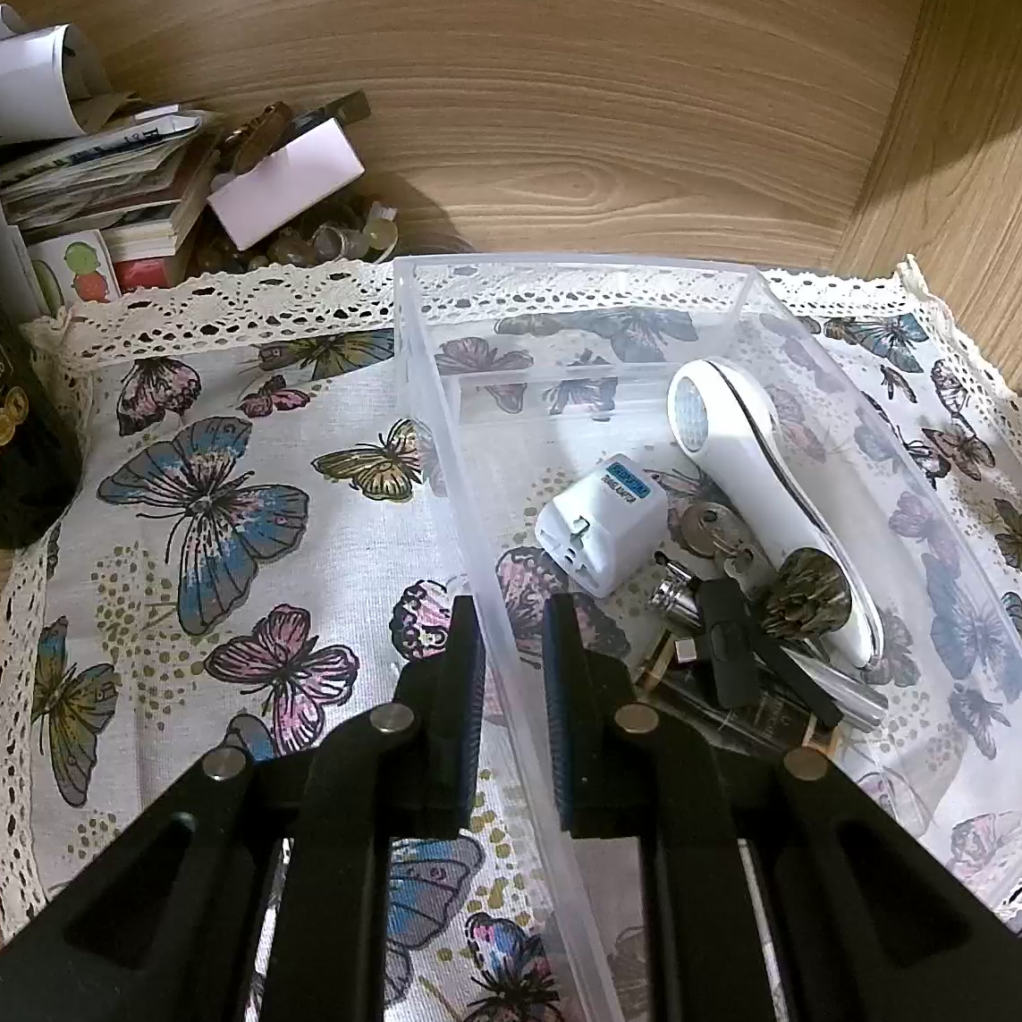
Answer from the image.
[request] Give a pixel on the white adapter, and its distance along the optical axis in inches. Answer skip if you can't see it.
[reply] (606, 523), 6.5 inches
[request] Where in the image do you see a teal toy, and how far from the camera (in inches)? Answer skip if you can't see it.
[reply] skip
